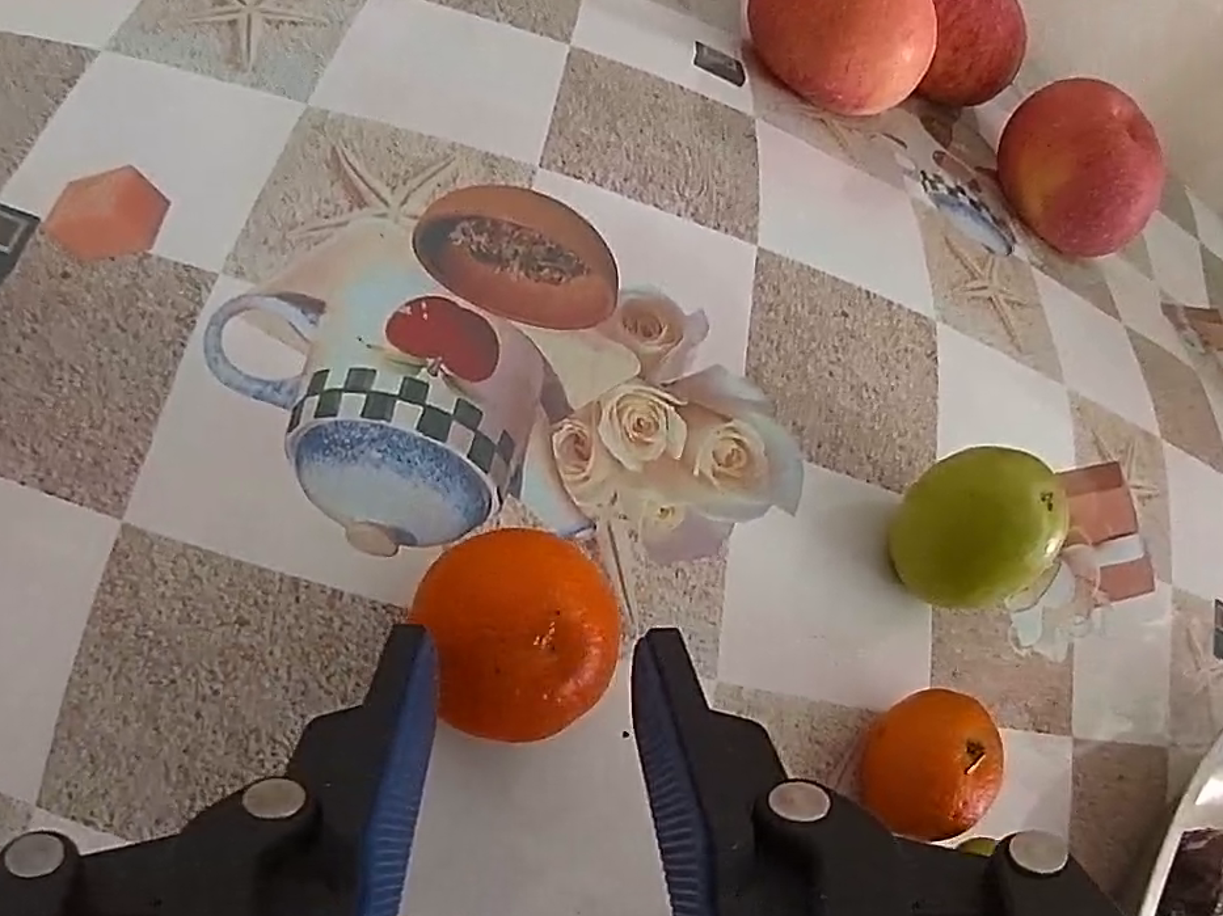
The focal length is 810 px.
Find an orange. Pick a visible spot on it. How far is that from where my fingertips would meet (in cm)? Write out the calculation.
Where the fingertips would meet: pixel (524, 645), depth ≈ 13.1 cm
Orange: pixel (515, 610), depth ≈ 13.3 cm
Ahead = object depth − fingertip depth = 13.3 − 13.1 = 0.2 cm
Right of the fingertips ≈ -0.1 cm
Down from the fingertips ≈ -0.5 cm
Distance = √(ahead² + right² + down²) = √(0.2² + (-0.1)² + (-0.5)²) = 0.5 cm
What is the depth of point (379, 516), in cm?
16.6
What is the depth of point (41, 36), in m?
0.188
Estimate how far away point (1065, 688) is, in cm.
20.0
